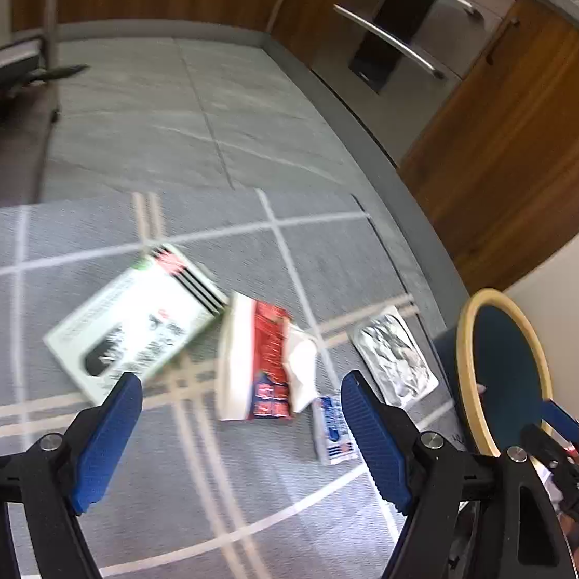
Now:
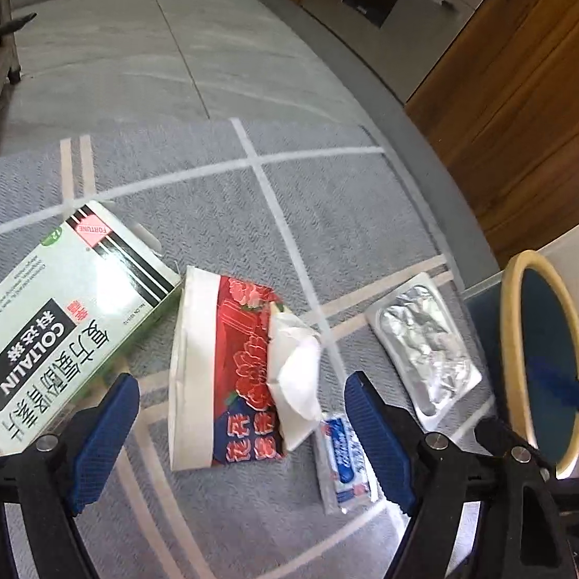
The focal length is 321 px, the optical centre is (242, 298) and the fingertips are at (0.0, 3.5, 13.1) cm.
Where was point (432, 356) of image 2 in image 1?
[397, 363]
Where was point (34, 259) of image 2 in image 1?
[126, 277]
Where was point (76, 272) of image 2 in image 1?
[159, 289]
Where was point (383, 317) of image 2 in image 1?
[360, 334]
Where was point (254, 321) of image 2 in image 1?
[275, 329]
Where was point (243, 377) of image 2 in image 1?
[267, 362]
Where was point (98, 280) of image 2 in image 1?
[175, 295]
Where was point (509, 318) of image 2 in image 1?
[463, 341]
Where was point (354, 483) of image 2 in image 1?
[340, 442]
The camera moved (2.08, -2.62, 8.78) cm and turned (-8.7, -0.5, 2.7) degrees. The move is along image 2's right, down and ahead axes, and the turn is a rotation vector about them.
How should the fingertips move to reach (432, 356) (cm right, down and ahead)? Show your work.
Same point in image 1: (397, 363)
Lens distortion: significant, but it mostly cancels in the depth
With the camera's turn undone = (397, 363) rotated by (8.7, 0.5, -2.7) degrees = (399, 306)
Shift in y = 306 - 356 = -50 px
Pixels from centre = 306 - 298 = 8 px
Depth = (focal length × move down - pixels from centre × move ahead) / shift = (321 × (-2.62) - 8 × 8.78) / (-50) = (-841.02 - 70.24) / (-50) = -911.26 / (-50) = 18.2 cm
Right of the camera ≈ 12.6 cm
Down from the camera ≈ 3.8 cm
From the fingertips = (right, down, depth) - fingertips = (12.6, 3.8, 18.2) - (0.0, 3.5, 13.1) = (12.6, 0.3, 5.1) cm
Between the fingers? no
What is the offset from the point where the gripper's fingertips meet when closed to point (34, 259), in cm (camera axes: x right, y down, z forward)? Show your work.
Same point in image 1: (126, 277)
Lens distortion: too large to triangulate
Depth by eye ≈ 13.6 cm
Right of the camera ≈ -10.5 cm
Down from the camera ≈ -2.0 cm
From the fingertips = (right, down, depth) - fingertips = (-10.5, -2.0, 13.6) - (0.0, 3.5, 13.1) = (-10.5, -5.5, 0.5) cm
Between the fingers? no
